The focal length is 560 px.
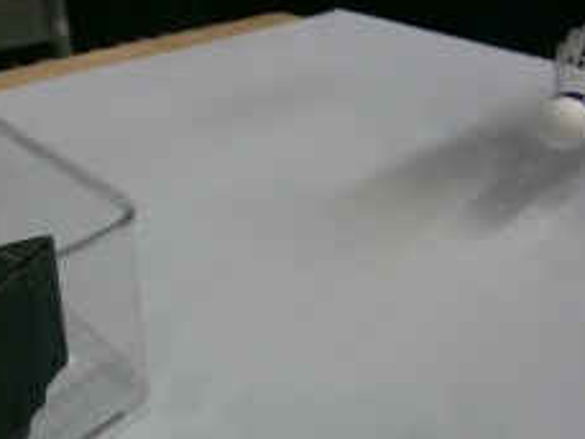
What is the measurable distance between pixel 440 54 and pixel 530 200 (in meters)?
0.289

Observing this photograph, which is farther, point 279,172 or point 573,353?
point 279,172

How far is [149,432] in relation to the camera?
0.184m

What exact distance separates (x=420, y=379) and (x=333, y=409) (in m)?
0.039

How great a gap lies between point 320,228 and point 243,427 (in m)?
0.132

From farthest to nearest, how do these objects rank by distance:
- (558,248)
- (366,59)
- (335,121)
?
(366,59)
(335,121)
(558,248)

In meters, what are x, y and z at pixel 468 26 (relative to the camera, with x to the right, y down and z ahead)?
(0.316, -0.346, 1.012)

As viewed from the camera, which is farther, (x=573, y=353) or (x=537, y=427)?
(x=573, y=353)

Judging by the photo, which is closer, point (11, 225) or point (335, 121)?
point (11, 225)

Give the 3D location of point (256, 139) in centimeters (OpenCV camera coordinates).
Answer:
(-2.5, -5.5, 38.5)

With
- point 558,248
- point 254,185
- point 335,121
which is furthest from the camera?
point 335,121

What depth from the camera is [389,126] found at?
16.45 inches

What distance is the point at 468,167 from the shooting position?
0.370 metres

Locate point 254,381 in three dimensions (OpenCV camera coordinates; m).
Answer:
(-0.014, 0.061, 0.206)

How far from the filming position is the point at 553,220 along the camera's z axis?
1.055 feet

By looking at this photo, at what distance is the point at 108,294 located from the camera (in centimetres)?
15.4

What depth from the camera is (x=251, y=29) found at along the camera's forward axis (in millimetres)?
684

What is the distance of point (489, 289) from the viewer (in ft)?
0.863

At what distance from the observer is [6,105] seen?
0.395m

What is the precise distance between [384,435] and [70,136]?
0.281m

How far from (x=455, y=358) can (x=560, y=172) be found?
20.8 cm

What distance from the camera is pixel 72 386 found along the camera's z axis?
161mm

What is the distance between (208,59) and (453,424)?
0.412 m
